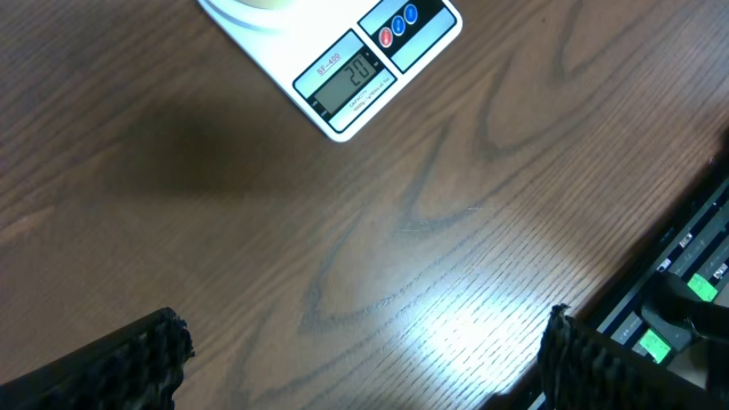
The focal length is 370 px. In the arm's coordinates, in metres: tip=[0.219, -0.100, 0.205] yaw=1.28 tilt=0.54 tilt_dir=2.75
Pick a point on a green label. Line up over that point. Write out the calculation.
Green label: pixel (652, 342)
Where the gripper would land: (351, 266)
Offset right in the image ~ 0.254 m
Offset up in the image ~ -0.063 m
Image right, in the arm's axes = (cos(yaw), sin(yaw)) = (cos(1.28), sin(1.28)) = (0.287, 0.958)
Image up, in the arm's axes = (-sin(yaw), cos(yaw)) = (-0.958, 0.287)
Move = offset right * image right + offset up * image up = 0.254 * (0.287, 0.958) + (-0.063) * (-0.958, 0.287) = (0.133, 0.225) m
New position = tip + move = (0.219, -0.100) + (0.133, 0.225) = (0.352, 0.125) m
Distance to move = sqrt(0.133**2 + 0.225**2) = 0.261 m
Lined up before the move (within 0.02 m)? 0.261 >= 0.02, so no
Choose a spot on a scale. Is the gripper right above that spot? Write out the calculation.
Scale: pixel (343, 50)
Where the gripper would land: (351, 266)
Offset right in the image ~ -0.009 m
Offset up in the image ~ 0.173 m
Image right, in the arm's axes = (cos(yaw), sin(yaw)) = (cos(1.28), sin(1.28)) = (0.287, 0.958)
Image up, in the arm's axes = (-sin(yaw), cos(yaw)) = (-0.958, 0.287)
Move = offset right * image right + offset up * image up = -0.009 * (0.287, 0.958) + 0.173 * (-0.958, 0.287) = (-0.168, 0.041) m
New position = tip + move = (0.219, -0.100) + (-0.168, 0.041) = (0.051, -0.059) m
Distance to move = sqrt((-0.168)**2 + 0.041**2) = 0.173 m
Lined up (within 0.02 m)? 0.173 >= 0.02, so no
